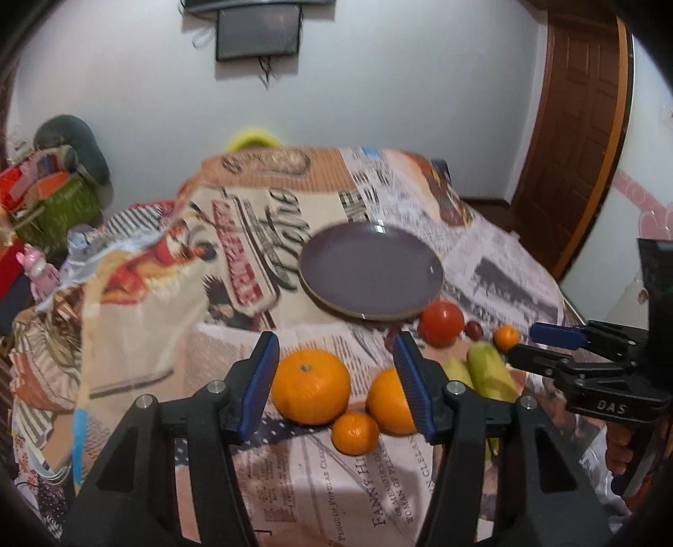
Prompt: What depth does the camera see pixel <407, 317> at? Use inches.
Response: 11.5 in

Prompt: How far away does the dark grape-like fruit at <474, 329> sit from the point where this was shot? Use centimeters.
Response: 27.3 cm

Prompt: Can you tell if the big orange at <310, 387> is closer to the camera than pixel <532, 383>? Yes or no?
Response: Yes

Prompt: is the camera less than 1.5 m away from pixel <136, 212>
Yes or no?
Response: Yes

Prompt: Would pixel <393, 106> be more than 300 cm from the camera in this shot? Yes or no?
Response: No

